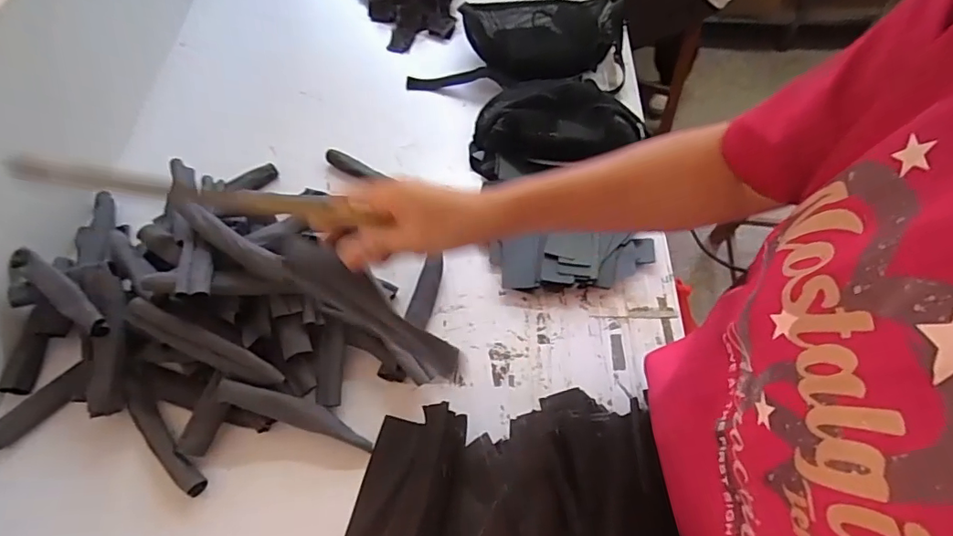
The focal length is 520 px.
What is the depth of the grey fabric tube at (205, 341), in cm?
59.8
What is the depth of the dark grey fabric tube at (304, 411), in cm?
61.7
